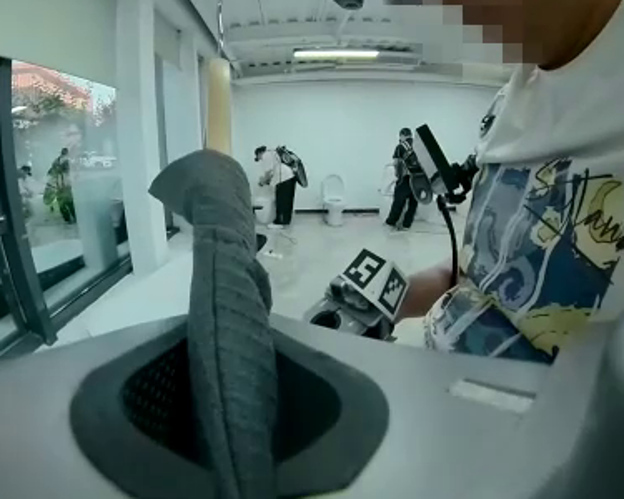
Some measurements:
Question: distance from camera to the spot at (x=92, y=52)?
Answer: 0.71 metres

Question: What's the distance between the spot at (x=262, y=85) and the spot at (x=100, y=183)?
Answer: 3.40 metres

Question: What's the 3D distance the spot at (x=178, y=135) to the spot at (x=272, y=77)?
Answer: 2.33 metres

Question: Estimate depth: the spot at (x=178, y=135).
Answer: 1.97 metres

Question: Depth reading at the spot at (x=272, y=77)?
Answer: 3.42 metres

